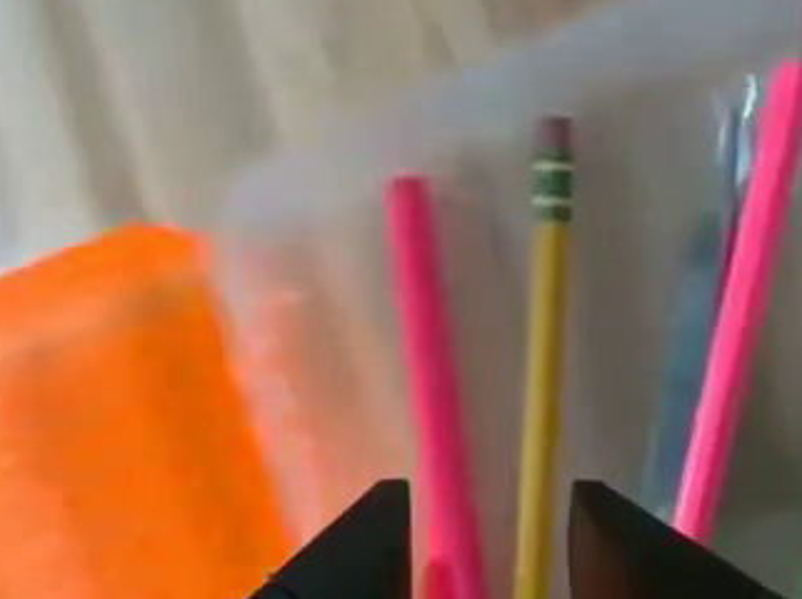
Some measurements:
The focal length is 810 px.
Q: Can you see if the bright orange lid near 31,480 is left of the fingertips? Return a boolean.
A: true
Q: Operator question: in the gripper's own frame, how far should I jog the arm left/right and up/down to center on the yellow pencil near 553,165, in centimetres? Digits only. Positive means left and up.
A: (-1.5, 4.1)
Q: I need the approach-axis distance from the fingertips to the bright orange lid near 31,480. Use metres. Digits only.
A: 0.102
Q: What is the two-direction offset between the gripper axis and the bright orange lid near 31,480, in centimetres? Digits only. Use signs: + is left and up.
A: (11.9, -4.5)
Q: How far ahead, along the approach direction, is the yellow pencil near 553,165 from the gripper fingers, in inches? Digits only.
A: 3.0
